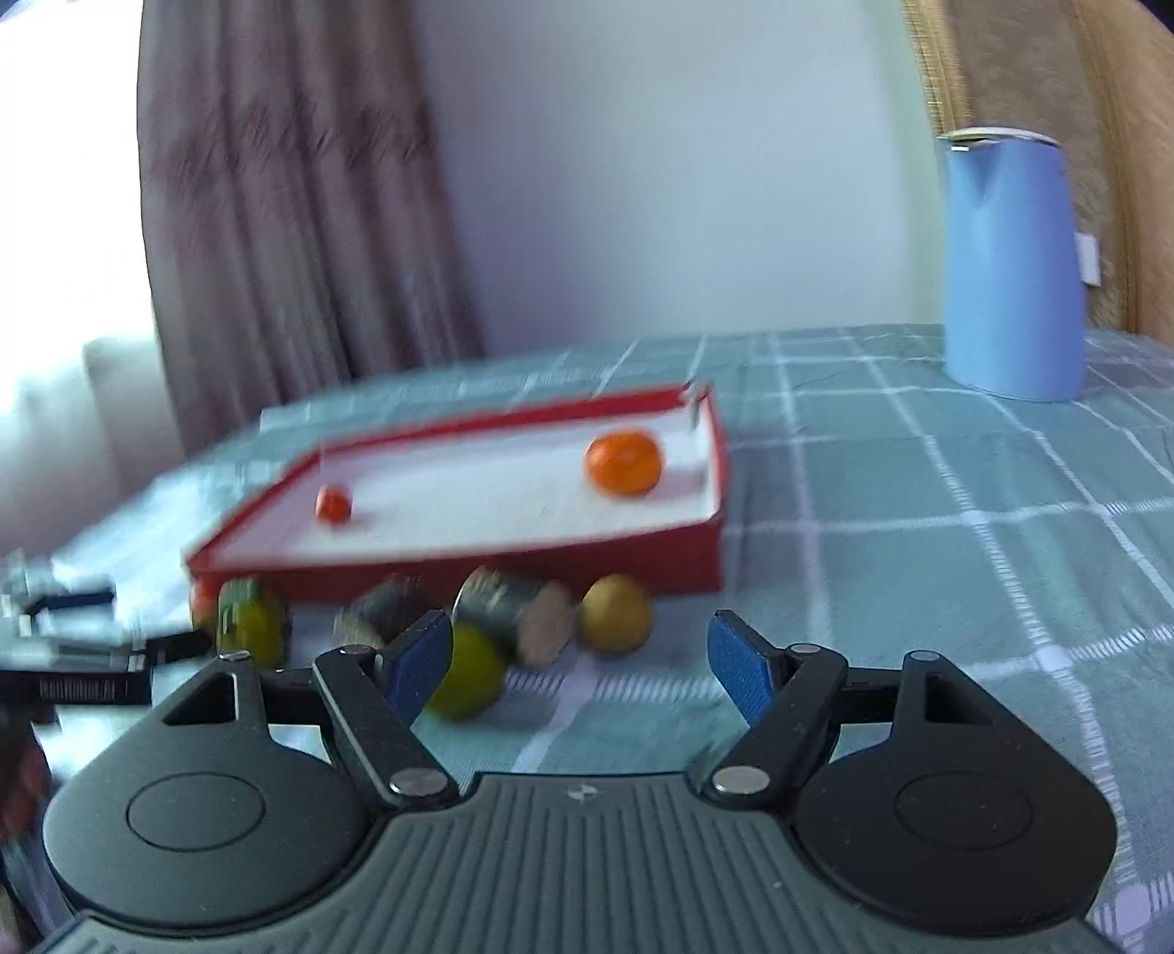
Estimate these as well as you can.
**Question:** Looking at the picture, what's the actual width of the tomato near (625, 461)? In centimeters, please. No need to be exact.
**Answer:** Best guess: 4 cm.

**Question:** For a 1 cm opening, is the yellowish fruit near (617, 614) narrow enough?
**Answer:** no

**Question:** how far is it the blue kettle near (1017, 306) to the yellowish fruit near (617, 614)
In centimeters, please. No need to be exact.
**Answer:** About 41 cm apart.

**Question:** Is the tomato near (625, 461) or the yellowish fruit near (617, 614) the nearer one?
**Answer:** Closer: the yellowish fruit

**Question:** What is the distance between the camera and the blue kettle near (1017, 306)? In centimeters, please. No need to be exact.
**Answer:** It's roughly 32 cm from the lens.

